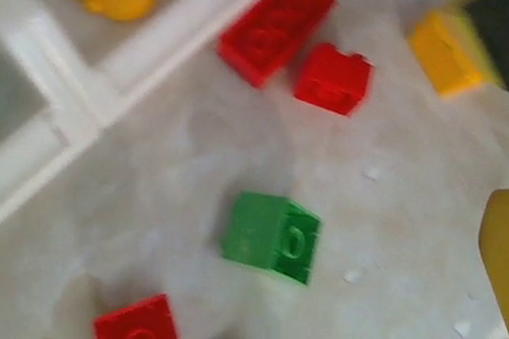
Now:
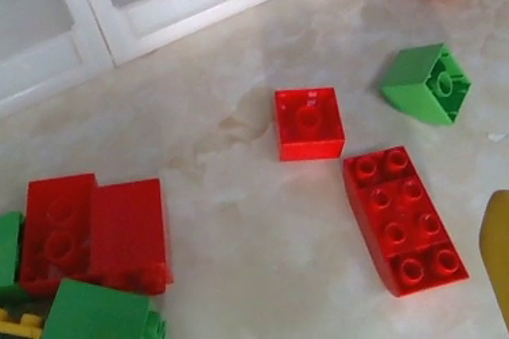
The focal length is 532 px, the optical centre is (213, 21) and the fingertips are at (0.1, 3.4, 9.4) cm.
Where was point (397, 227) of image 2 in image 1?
out of view
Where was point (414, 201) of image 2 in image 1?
out of view
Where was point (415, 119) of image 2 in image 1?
[265, 275]
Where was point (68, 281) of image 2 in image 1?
out of view
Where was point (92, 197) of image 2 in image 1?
out of view
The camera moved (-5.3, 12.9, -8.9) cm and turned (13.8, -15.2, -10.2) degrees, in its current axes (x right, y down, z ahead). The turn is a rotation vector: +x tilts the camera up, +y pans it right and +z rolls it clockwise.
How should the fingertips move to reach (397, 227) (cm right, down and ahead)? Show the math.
In image 1: out of view, so can't triangulate
Depth ≈ 23.2 cm
Right of the camera = (x − centre x) × depth / focal length = (397 − 213) × 23.2 / 532 = 8.0 cm
Down from the camera = (y − centre y) × depth / focal length = (227 − 21) × 23.2 / 532 = 9.0 cm
From the fingertips = (right, down, depth) − fingertips = (8.0, 9.0, 23.2) − (0.1, 3.4, 9.4) = (7.9, 5.6, 13.8) cm
Would closing now pinch that exact spot? no
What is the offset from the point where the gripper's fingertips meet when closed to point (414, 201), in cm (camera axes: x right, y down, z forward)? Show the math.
In image 1: out of view, so can't triangulate
Depth ≈ 24.0 cm
Right of the camera = (x − centre x) × depth / focal length = (414 − 213) × 24.0 / 532 = 9.1 cm
Down from the camera = (y − centre y) × depth / focal length = (201 − 21) × 24.0 / 532 = 8.1 cm
From the fingertips = (right, down, depth) − fingertips = (9.1, 8.1, 24.0) − (0.1, 3.4, 9.4) = (9.0, 4.7, 14.6) cm
Would closing now pinch that exact spot? no
